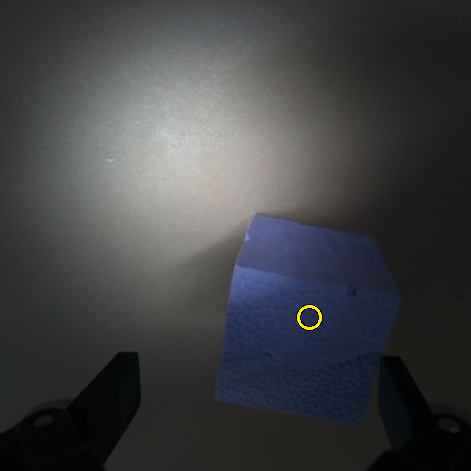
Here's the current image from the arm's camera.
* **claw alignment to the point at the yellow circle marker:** right 2 centimeters and up 3 centimeters
